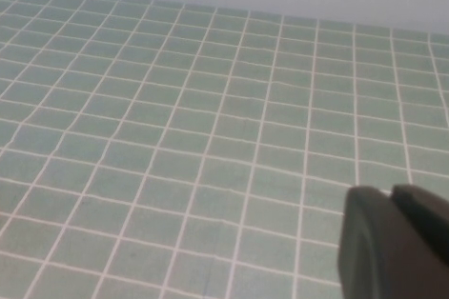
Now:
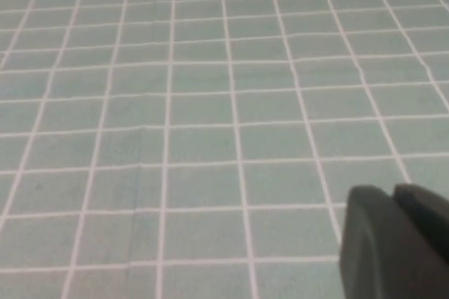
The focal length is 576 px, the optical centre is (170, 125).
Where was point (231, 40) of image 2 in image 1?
[309, 153]
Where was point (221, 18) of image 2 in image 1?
[305, 128]
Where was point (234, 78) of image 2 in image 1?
[305, 193]
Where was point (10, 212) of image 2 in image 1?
[109, 272]
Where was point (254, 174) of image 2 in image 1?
[305, 288]
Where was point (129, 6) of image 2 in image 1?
[227, 97]
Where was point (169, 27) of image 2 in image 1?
[258, 127]
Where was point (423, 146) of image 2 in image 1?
out of view
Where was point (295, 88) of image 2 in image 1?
hidden
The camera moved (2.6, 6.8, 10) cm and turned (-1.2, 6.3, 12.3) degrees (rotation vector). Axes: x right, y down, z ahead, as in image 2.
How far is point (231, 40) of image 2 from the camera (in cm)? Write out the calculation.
Match in image 1: (309, 153)
Lens distortion: small
With the camera's turn undone = (309, 153) rotated by (1.2, -6.3, -12.3) degrees = (245, 118)
Disparity in y = 118 − 40 = 78 px
Pixels from centre = 118 − 125 = -7 px
Depth = (focal length × move down − pixels from centre × move ahead) ÷ disparity = (576 × 6.8 − (-7) × 10) ÷ 78 = (3916.8 − (-70)) ÷ 78 = 3986.8 ÷ 78 = 51.1 cm
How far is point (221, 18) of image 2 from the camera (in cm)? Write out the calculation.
Match in image 1: (305, 128)
Lens distortion: small
With the camera's turn undone = (305, 128) rotated by (1.2, -6.3, -12.3) degrees = (236, 94)
Disparity in y = 94 − 18 = 76 px
Pixels from centre = 94 − 125 = -31 px
Depth = (focal length × move down − pixels from centre × move ahead) ÷ disparity = (576 × 6.8 − (-31) × 10) ÷ 76 = (3916.8 − (-310)) ÷ 76 = 4226.8 ÷ 76 = 55.6 cm
